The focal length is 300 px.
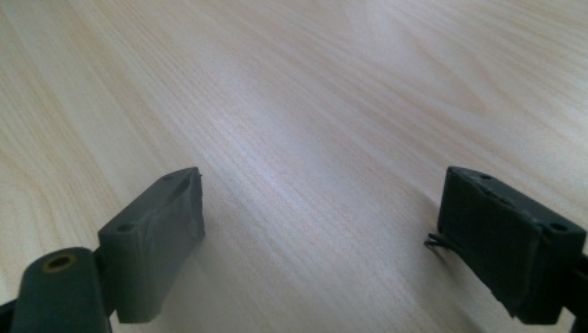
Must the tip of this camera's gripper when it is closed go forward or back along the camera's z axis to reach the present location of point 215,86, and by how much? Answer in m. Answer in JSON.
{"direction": "forward", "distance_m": 0.022}

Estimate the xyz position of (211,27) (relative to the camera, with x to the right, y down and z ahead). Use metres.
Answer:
(-0.042, -0.071, 0.154)

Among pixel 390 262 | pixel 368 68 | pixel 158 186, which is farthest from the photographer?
pixel 368 68

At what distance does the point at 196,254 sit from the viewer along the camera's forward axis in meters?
0.099

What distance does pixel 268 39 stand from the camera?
14.9 cm

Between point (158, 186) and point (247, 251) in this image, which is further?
point (247, 251)

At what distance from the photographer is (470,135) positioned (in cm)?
12.1

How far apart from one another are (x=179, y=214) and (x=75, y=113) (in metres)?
0.092

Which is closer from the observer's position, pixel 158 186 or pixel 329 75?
pixel 158 186

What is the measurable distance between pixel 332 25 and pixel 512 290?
136mm

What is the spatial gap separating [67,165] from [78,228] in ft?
0.092

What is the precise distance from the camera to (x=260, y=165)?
0.115m

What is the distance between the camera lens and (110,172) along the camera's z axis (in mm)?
114

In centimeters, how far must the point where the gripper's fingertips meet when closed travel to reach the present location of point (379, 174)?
2.4

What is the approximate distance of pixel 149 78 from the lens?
0.137 metres

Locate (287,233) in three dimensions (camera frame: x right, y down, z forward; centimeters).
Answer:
(-0.2, 2.3, 10.3)

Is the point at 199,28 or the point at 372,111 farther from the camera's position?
the point at 199,28

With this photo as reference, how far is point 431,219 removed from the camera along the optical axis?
0.342 feet

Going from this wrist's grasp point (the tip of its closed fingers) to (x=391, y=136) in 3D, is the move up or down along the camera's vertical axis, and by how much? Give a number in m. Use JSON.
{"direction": "up", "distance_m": 0.018}

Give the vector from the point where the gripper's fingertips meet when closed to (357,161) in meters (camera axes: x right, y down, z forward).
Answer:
(0.016, -0.008, 0.003)

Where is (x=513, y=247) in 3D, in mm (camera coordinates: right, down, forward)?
(45, 17, 61)

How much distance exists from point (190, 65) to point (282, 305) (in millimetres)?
111

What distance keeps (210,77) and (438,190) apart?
0.352ft

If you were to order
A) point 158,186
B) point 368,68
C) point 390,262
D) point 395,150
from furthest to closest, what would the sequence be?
point 368,68 → point 395,150 → point 390,262 → point 158,186

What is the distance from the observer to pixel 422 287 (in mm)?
94

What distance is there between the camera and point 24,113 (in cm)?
12.8

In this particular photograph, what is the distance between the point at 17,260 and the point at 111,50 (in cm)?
10.0
